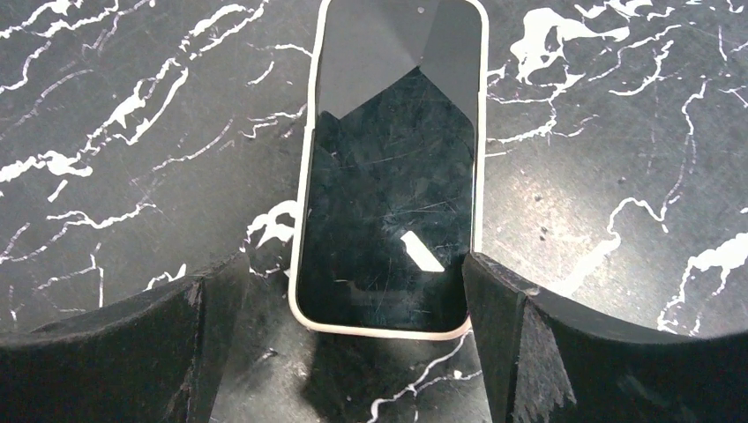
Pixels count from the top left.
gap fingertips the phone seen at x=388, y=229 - 1 inch.
